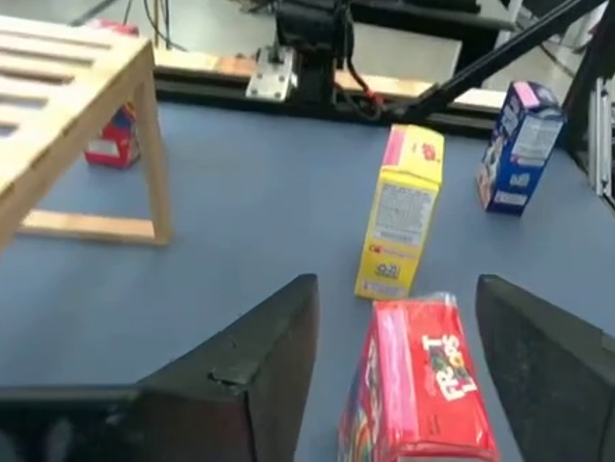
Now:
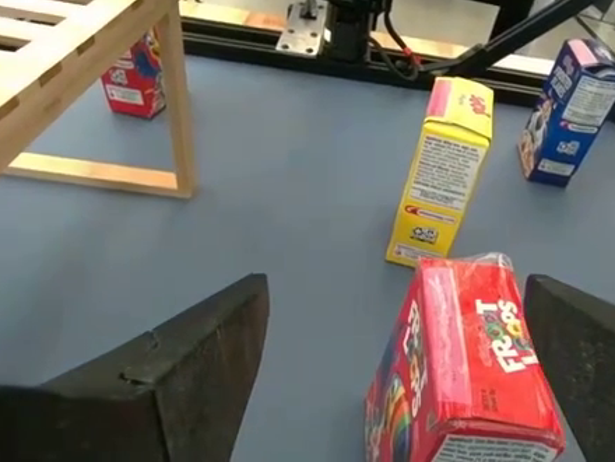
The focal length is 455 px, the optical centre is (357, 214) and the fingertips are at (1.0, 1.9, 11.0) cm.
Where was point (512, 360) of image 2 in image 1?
[453, 389]
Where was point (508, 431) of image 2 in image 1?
[449, 451]
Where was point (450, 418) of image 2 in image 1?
[400, 443]
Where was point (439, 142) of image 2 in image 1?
[395, 188]
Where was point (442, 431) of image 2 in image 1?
[394, 455]
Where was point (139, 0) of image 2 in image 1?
[115, 79]
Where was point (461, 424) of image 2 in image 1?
[410, 448]
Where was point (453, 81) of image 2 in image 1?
[406, 131]
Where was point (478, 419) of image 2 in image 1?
[424, 442]
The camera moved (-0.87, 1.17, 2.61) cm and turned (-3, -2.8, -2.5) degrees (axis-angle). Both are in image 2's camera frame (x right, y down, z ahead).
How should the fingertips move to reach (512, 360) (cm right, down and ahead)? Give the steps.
Match in image 1: (453, 389)
Lens distortion: small
Corrected for the turn = (453, 389) rotated by (3, 2.8, 2.5) degrees = (467, 368)
Disparity in x = 467 - 512 = -45 px
Pixels from centre = 467 - 357 = 110 px
Depth = (focal length * move right - pixels from centre * move ahead) / disparity = (455 * (-0.87) - 110 * 2.61) / (-45) = (-395.85 - 287.1) / (-45) = -682.95 / (-45) = 15.2 cm
Right of the camera = (x - centre x) * depth / focal length = (512 - 357) * 15.2 / 455 = 5.2 cm
Down from the camera = (y - centre y) * depth / focal length = (360 - 214) * 15.2 / 455 = 4.9 cm
From the fingertips = (right, down, depth) - fingertips = (5.2, 4.9, 15.2) - (1.0, 1.9, 11.0) = (4.2, 3.0, 4.2) cm
Between the fingers? no
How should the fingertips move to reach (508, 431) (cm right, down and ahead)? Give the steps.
Match in image 1: (449, 451)
Lens distortion: small
Corrected for the turn = (449, 451) rotated by (3, 2.8, 2.5) degrees = (460, 428)
Disparity in x = 460 - 508 = -48 px
Pixels from centre = 460 - 357 = 103 px
Depth = (focal length * move right - pixels from centre * move ahead) / disparity = (455 * (-0.87) - 103 * 2.61) / (-48) = (-395.85 - 268.83) / (-48) = -664.68 / (-48) = 13.8 cm
Right of the camera = (x - centre x) * depth / focal length = (508 - 357) * 13.8 / 455 = 4.6 cm
Down from the camera = (y - centre y) * depth / focal length = (431 - 214) * 13.8 / 455 = 6.6 cm
From the fingertips = (right, down, depth) - fingertips = (4.6, 6.6, 13.8) - (1.0, 1.9, 11.0) = (3.6, 4.7, 2.8) cm
Between the fingers? no
